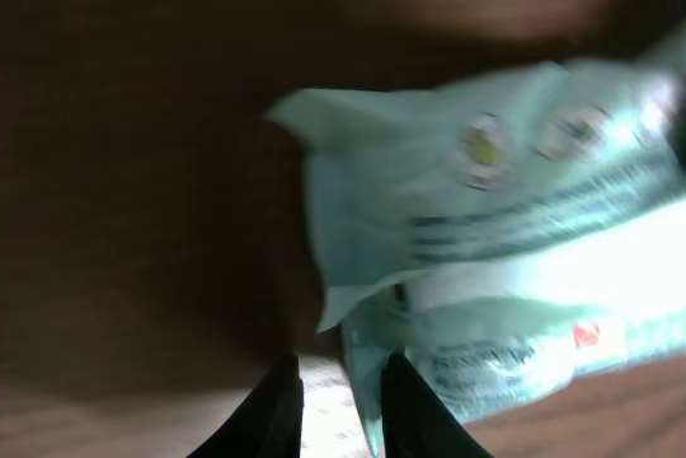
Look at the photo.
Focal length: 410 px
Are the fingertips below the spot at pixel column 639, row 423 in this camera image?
no
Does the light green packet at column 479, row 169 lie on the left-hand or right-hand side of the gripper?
right
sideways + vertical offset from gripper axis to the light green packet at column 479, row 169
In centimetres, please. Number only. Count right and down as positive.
[2.9, -4.7]
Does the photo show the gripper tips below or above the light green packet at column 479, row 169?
below
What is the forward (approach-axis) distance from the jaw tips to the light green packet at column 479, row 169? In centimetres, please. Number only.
0.6
